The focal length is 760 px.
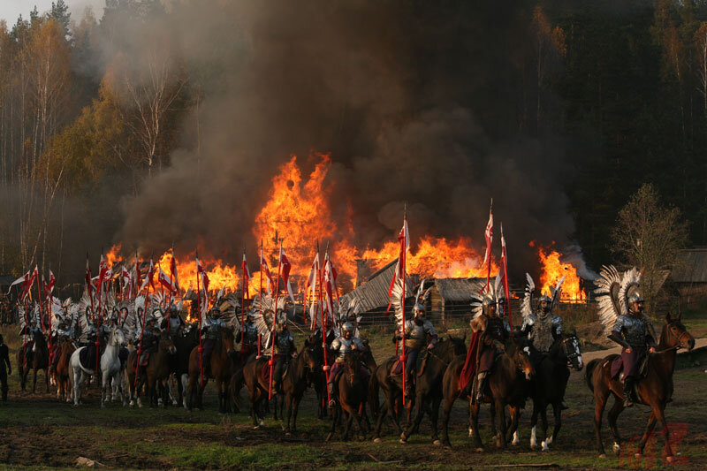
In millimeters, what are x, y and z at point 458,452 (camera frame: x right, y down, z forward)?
(2417, 4997, 17625)

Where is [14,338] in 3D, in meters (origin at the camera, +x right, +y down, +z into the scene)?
(-23.51, 7.11, 52.97)

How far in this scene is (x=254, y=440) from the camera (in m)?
19.8

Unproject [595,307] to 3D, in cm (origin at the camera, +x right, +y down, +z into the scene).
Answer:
(1641, 486, 5184)

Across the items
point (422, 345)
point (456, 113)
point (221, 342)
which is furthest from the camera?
point (456, 113)

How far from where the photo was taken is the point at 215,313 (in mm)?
26891

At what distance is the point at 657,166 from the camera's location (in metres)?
79.4

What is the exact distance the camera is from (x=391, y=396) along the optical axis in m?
20.2

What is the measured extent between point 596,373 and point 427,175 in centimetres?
4930

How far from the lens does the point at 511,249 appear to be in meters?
64.9

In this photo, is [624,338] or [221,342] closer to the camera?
[624,338]

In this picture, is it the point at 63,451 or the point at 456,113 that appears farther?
the point at 456,113

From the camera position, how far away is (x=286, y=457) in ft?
56.1

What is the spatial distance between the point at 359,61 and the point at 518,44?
746 inches

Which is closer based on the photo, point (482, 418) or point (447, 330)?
point (482, 418)

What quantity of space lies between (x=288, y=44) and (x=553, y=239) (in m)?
31.0

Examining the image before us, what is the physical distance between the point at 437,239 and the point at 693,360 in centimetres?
3091

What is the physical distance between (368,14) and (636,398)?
59.3 meters

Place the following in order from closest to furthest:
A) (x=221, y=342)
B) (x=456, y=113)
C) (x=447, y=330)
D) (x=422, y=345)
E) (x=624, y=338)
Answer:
(x=624, y=338) < (x=422, y=345) < (x=221, y=342) < (x=447, y=330) < (x=456, y=113)

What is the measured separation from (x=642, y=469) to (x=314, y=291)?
12.3 meters

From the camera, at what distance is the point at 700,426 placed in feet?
67.5

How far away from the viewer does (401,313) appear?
2100 centimetres

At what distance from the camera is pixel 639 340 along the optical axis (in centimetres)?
1662
